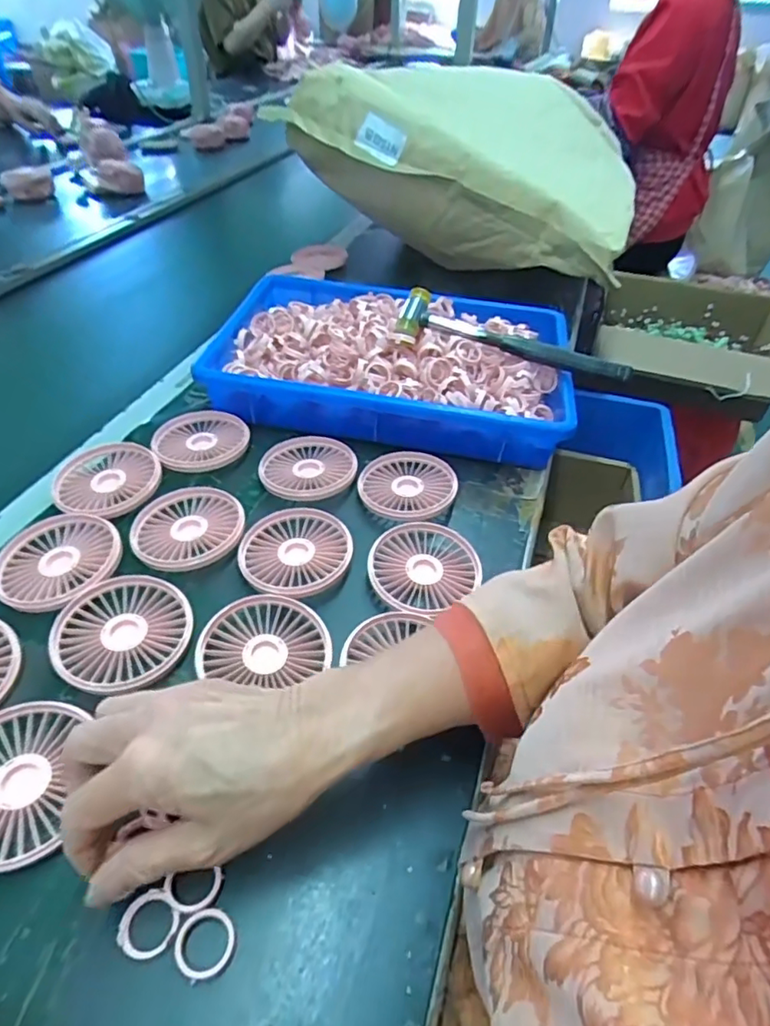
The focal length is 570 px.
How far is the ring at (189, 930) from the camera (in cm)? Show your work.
Endpoints: (204, 909), (204, 981)
Physical size ≈ 3.6 cm
Size in the image = 981 − 909 = 72 px
Depth = focal length × physical size ÷ size in the image = 570 × 3.6 ÷ 72 = 28.5 cm
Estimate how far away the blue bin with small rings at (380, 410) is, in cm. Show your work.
Endpoints: (194, 364), (577, 425)
Physical size ≈ 42.6 cm
Size in the image = √((577 − 194)² + (425 − 364)²) = 388 px
Depth = focal length × physical size ÷ size in the image = 570 × 42.6 ÷ 388 = 62.6 cm
